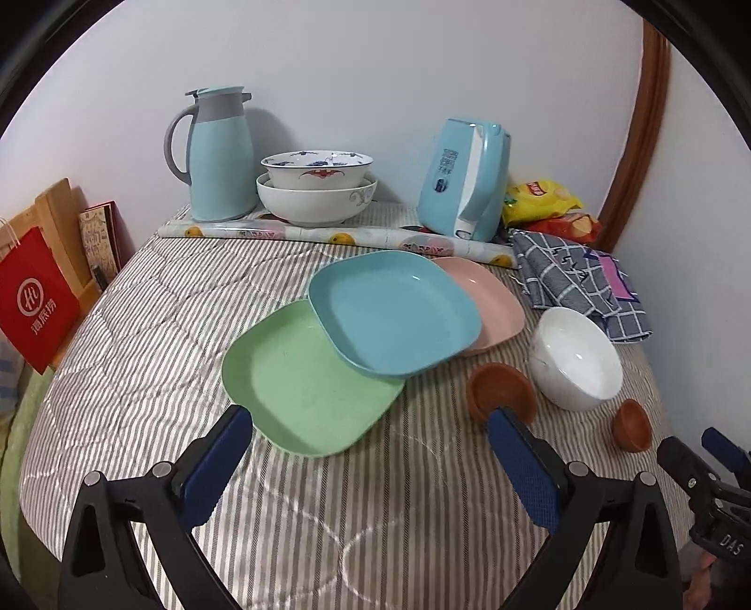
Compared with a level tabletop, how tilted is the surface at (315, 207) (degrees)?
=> 77
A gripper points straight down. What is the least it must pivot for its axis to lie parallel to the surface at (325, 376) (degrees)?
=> 84
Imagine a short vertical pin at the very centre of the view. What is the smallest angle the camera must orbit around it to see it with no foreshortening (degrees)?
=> 43
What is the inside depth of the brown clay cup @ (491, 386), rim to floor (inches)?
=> 0.8
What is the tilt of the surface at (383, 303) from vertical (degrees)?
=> 83
